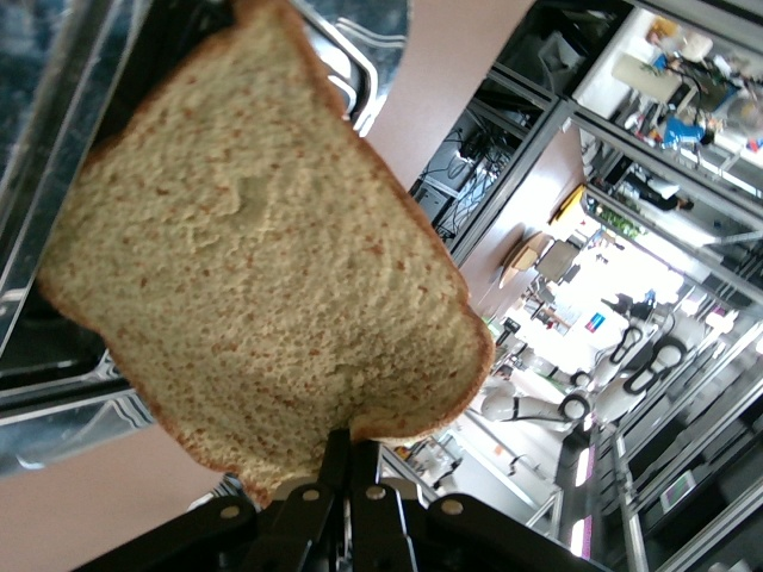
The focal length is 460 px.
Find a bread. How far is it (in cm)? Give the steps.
Location: (266, 285)
Endpoints: (140, 106), (341, 426)
Size in pixels = sqrt((341 - 140)**2 + (426 - 106)**2) = 378 px
Real size ~ 11.1 cm
Distance = focal length * real size / size in pixels = 460 * 11.1 / 378 = 13.5 cm
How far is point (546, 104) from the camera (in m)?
1.266
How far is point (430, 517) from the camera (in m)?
0.108
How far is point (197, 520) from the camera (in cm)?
10.5
